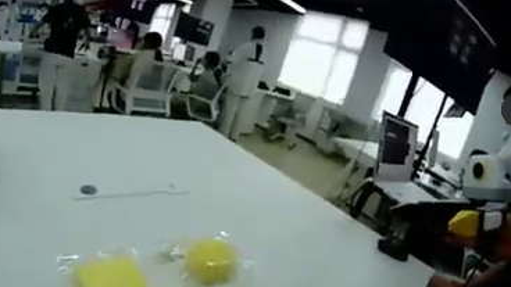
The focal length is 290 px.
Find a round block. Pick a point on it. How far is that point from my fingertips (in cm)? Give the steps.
Where the fingertips would meet: pixel (256, 278), depth ≈ 12.4 cm
Round block: pixel (210, 259), depth ≈ 44.8 cm
Forward = object depth − fingertip depth = 44.8 − 12.4 = 32.4 cm
Right of the fingertips ≈ -8.1 cm
Down from the fingertips ≈ 10.1 cm
Straight-line distance = √(forward² + right² + down²) = √(32.4² + (-8.1)² + 10.1²) = 34.9 cm
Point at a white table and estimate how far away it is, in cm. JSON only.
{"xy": [20, 151], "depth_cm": 56.8}
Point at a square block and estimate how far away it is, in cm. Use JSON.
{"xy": [109, 280], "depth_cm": 32.3}
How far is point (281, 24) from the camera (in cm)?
604.9
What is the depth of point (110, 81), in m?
3.051
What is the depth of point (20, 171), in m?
0.500
